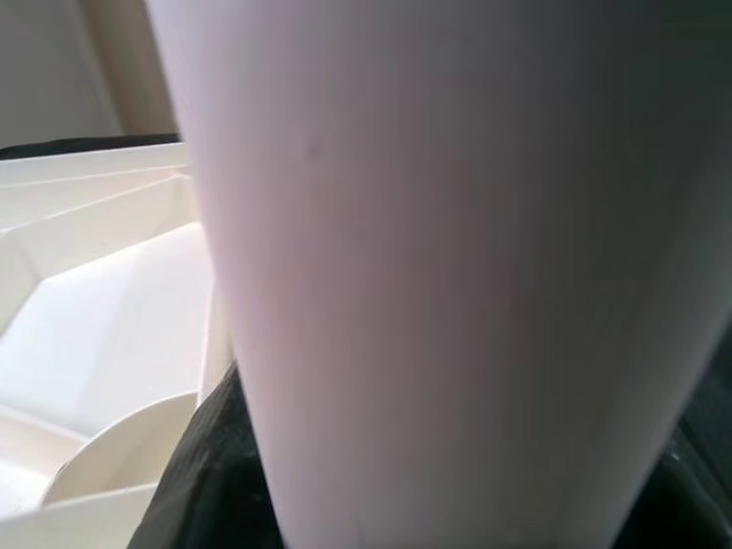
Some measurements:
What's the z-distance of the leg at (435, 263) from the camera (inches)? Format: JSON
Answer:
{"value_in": 1.9}
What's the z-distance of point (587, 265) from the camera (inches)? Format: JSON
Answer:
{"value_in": 1.9}
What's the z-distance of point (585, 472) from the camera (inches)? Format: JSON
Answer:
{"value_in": 2.4}
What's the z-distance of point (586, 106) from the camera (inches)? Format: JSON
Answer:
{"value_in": 1.7}
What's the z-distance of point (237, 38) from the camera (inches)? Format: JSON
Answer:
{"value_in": 2.2}
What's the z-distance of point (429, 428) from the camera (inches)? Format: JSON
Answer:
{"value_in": 2.2}
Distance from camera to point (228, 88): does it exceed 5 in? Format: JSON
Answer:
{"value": false}
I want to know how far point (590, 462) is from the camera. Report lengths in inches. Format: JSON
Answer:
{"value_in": 2.4}
